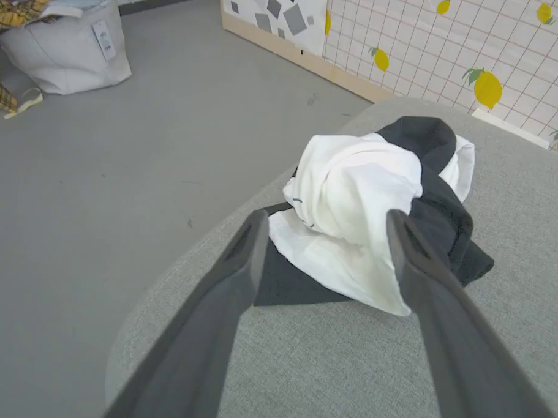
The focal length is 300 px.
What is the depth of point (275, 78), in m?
1.195
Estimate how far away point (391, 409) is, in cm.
18.7
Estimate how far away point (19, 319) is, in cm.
55.4
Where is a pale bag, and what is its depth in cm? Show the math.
Position in the image: (56, 51)
Endpoints: (20, 69), (123, 38)
Span in pixels = sqrt((123 - 20)^2 + (69 - 38)^2) = 108 px
True span: about 32.5 cm
Depth = focal length * true span / span in pixels = 300 * 32.5 / 108 = 90.3 cm
